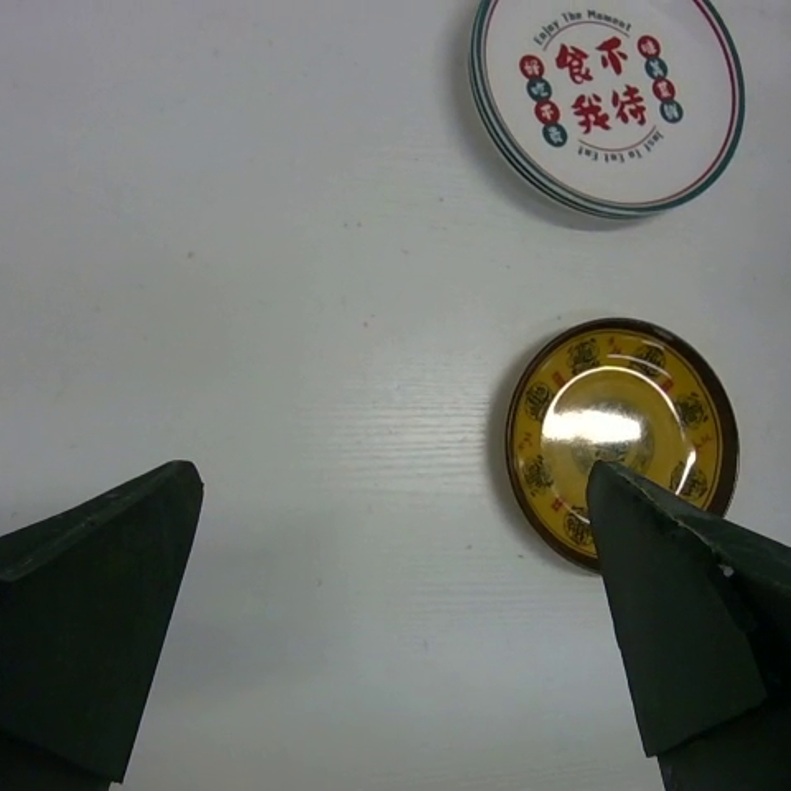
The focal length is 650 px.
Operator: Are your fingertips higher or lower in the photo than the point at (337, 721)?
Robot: Higher
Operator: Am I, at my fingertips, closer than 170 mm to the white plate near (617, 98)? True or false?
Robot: False
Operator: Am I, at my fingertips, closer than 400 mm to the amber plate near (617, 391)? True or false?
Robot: True
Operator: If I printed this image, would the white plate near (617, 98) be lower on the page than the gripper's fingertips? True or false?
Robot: False
